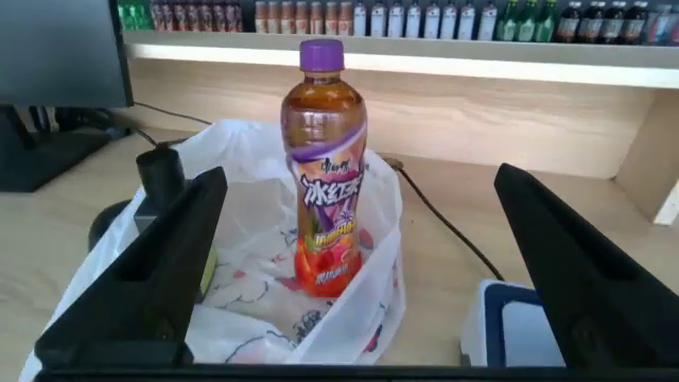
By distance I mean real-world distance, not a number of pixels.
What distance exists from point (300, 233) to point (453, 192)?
27.0 centimetres

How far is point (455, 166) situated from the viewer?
0.54m

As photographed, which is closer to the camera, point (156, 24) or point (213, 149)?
point (213, 149)

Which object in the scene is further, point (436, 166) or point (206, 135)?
point (436, 166)

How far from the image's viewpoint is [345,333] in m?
0.25

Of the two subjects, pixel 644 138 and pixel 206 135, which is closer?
pixel 206 135

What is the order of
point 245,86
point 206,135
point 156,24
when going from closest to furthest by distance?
point 206,135
point 245,86
point 156,24

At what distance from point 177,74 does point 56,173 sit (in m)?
0.24

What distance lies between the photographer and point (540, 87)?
46.5cm

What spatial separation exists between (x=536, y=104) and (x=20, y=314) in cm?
62.8

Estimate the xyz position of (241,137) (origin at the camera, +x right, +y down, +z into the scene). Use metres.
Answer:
(-0.110, -0.060, 0.392)

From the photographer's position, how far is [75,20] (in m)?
0.44

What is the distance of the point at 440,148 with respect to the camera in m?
0.55

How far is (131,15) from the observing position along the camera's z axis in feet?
5.71

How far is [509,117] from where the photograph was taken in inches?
19.51

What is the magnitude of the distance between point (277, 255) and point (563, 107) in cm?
42.5

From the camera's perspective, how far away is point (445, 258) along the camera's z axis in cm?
36.5

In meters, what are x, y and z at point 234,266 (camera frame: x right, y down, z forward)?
(-0.106, 0.077, 0.353)

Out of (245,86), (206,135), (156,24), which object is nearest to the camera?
(206,135)

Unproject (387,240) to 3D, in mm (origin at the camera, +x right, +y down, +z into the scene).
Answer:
(43, 44, 310)

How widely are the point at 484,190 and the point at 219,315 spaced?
1.204 feet

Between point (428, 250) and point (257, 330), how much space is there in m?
0.19

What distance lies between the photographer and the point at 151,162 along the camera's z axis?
24.9 centimetres
